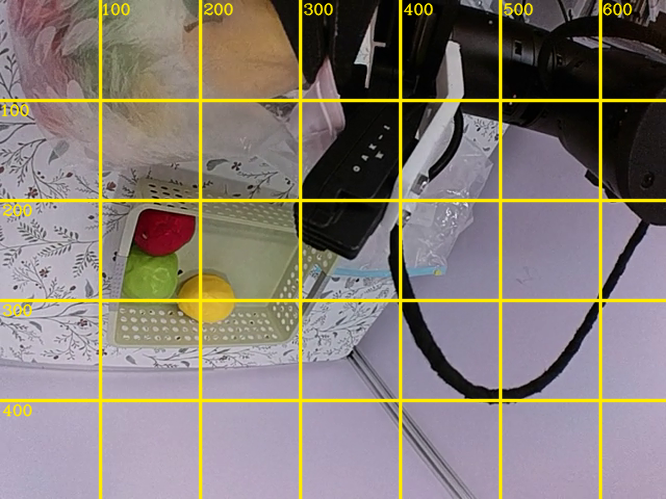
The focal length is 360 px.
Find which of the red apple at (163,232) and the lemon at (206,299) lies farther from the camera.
the lemon
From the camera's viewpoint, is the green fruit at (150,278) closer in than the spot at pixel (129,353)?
yes
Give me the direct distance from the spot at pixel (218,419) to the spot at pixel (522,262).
~675 millimetres
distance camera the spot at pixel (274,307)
~592 millimetres
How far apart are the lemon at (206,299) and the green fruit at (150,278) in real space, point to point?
~100 millimetres
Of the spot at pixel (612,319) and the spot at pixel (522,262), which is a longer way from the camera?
the spot at pixel (522,262)
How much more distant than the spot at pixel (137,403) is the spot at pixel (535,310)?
~136 millimetres
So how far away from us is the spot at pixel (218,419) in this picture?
~568 millimetres
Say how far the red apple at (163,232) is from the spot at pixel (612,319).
~738 millimetres
